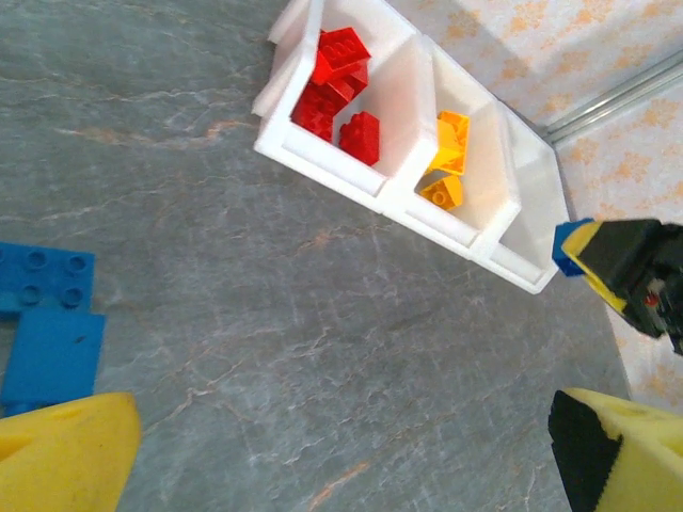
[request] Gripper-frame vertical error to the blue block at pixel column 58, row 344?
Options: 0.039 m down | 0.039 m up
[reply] 0.039 m down
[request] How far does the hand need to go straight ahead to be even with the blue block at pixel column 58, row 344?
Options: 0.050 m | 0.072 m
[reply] 0.072 m
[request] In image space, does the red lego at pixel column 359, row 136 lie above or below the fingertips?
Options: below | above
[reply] above
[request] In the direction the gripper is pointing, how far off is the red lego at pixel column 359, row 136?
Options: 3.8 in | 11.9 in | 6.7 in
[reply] 11.9 in
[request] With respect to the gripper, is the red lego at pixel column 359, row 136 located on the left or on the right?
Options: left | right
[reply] right
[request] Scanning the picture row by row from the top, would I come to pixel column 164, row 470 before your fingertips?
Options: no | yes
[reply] no
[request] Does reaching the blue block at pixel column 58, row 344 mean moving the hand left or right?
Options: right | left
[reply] left
